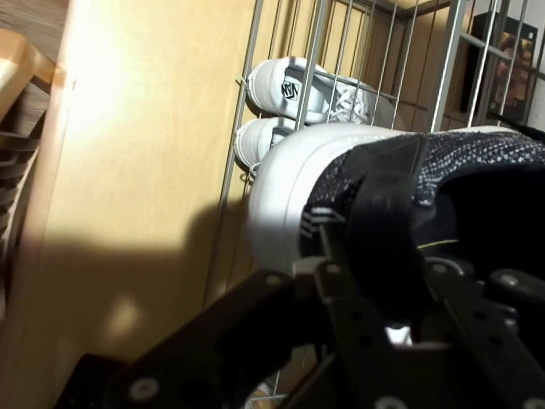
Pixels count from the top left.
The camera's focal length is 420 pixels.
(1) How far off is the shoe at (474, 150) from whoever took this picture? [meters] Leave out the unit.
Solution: 0.155
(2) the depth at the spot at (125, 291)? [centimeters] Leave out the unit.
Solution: 62.9
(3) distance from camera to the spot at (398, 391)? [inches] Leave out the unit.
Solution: 2.8
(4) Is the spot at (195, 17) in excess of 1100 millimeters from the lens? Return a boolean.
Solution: False
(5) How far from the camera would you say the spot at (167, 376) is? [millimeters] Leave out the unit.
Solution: 85
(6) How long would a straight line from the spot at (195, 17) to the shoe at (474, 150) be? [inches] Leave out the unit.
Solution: 21.9
